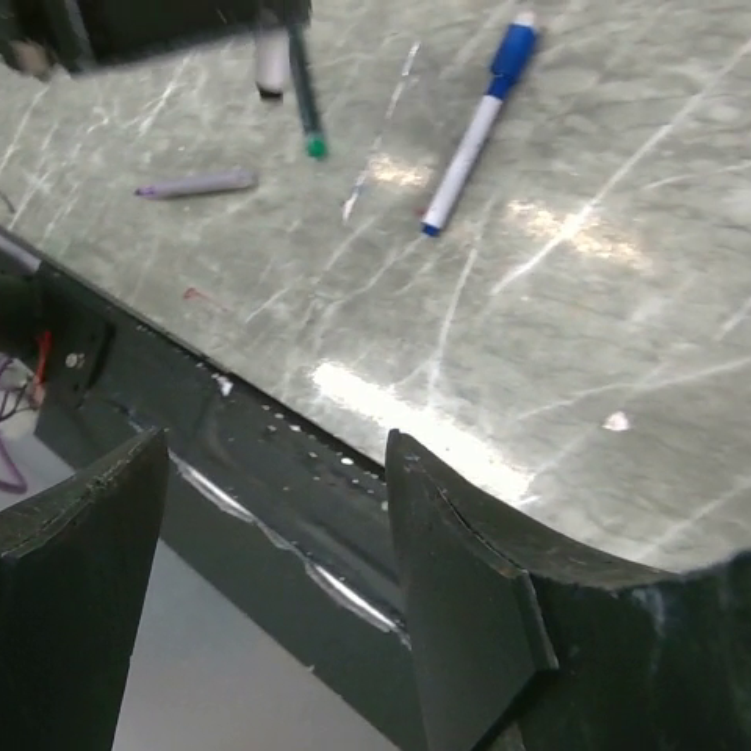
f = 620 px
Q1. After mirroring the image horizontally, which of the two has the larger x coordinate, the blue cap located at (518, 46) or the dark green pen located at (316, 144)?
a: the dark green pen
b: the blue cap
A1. a: the dark green pen

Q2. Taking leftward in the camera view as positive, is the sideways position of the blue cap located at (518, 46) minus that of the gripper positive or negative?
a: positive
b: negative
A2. b: negative

